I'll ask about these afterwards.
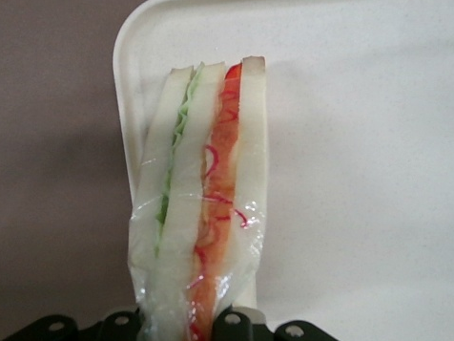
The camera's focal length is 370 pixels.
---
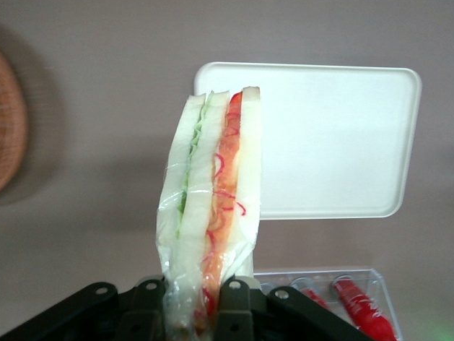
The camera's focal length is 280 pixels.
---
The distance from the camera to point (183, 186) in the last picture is 5.8 inches.
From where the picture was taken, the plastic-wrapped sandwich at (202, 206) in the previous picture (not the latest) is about 5.2 inches away.
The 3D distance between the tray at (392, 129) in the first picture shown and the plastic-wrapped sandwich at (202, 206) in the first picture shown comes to 4.8 inches.
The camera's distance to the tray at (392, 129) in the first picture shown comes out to 7.8 inches.
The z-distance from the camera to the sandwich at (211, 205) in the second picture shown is 5.4 inches.
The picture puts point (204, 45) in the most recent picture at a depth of 17.4 inches.
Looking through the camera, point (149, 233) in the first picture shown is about 5.2 inches away.
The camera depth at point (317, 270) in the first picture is 8.6 inches.
